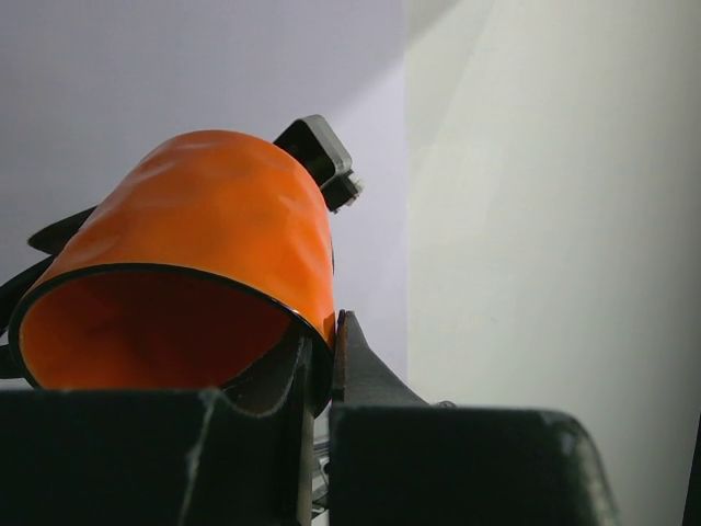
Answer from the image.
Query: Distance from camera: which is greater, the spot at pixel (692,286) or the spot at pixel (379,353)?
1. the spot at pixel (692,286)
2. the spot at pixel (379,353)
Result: 1
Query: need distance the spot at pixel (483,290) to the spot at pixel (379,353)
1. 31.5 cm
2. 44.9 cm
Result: 1
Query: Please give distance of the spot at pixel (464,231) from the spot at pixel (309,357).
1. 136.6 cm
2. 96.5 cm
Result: 2
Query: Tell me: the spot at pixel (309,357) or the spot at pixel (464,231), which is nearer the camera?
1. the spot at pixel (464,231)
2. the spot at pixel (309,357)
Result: 2
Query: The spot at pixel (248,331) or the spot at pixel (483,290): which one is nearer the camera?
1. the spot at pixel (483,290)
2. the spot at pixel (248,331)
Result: 2
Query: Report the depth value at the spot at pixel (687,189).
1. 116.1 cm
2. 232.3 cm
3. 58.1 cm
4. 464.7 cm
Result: 1
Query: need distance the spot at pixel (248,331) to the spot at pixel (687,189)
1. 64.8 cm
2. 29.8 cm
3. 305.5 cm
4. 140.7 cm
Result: 4
